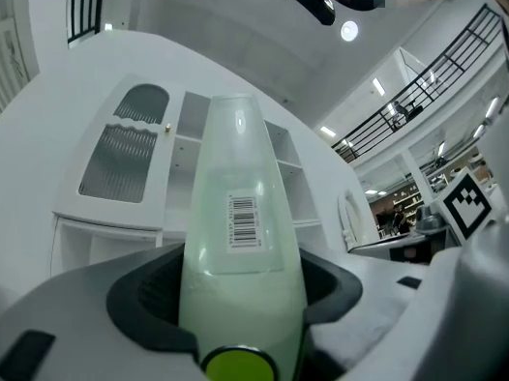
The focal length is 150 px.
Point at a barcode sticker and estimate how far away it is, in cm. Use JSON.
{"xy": [243, 214], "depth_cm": 9.4}
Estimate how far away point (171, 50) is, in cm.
133.3
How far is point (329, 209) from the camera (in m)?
1.146
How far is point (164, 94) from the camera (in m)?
0.549
